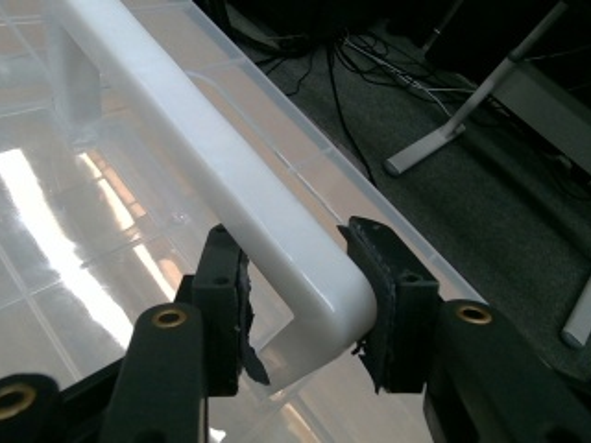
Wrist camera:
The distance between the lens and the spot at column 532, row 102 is 142cm.
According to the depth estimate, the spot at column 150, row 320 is 7cm from the camera.
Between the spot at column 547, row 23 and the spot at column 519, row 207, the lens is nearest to the spot at column 547, row 23.
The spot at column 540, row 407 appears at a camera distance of 5cm.
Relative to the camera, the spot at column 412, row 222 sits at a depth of 138cm.
